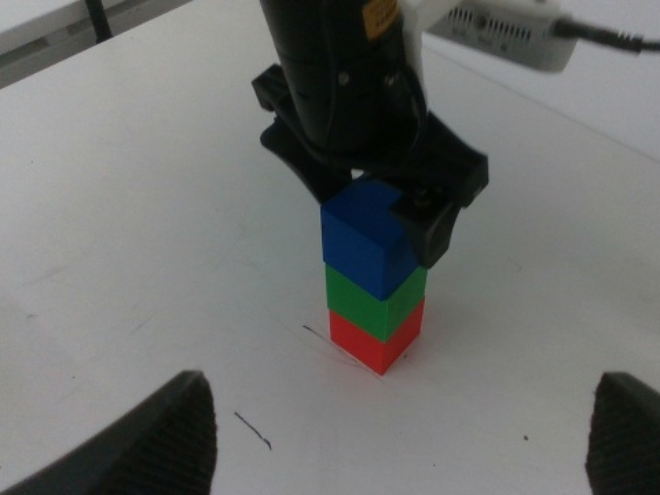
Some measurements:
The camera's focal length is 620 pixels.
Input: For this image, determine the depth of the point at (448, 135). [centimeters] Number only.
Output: 29.4
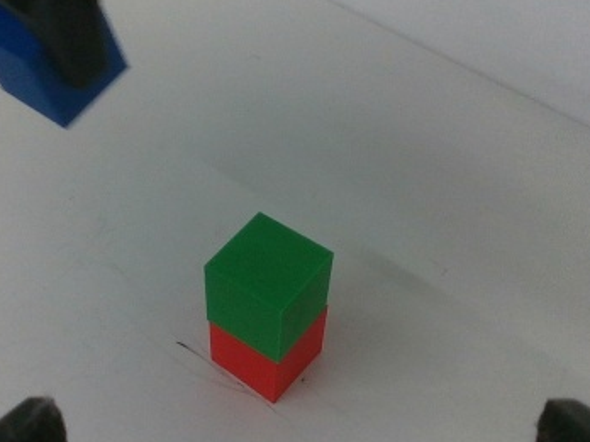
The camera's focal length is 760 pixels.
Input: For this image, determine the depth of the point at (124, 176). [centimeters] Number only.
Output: 57.4
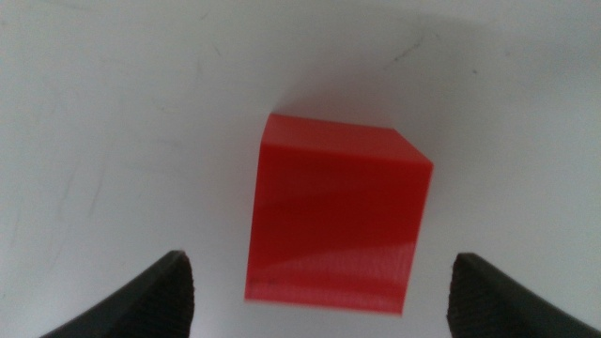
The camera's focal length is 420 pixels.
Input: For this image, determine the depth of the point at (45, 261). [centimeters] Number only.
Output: 16.9
